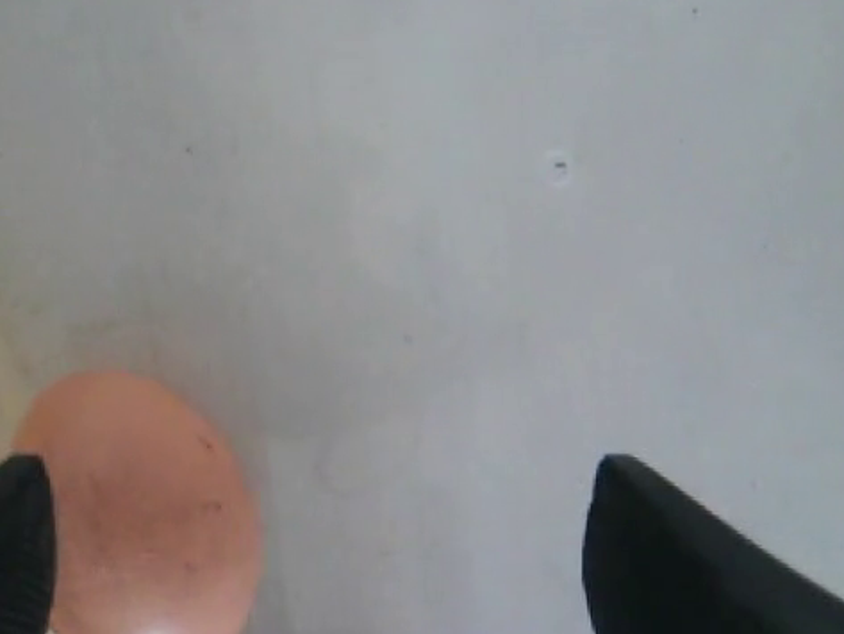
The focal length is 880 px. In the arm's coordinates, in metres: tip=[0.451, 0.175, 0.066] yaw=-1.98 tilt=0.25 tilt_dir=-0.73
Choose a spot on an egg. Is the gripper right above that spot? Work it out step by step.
Egg: pixel (150, 534)
Where the gripper would land: (300, 403)
Offset right in the image ≈ -0.026 m
Offset up in the image ≈ -0.010 m
Image right, in the arm's axes = (cos(yaw), sin(yaw)) = (cos(-1.98), sin(-1.98)) = (-0.398, -0.917)
Image up, in the arm's axes = (-sin(yaw), cos(yaw)) = (0.917, -0.398)
Move = offset right × image right + offset up × image up = -0.026 × (-0.398, -0.917) + (-0.010) × (0.917, -0.398) = (0.001, 0.028) m
Goal = tip + move = (0.451, 0.175) + (0.001, 0.028) = (0.452, 0.203) m
Length of the move = √(0.001² + 0.028²) = 0.028 m
Lined up (within 0.02 m)? 0.028 ≥ 0.02, so no
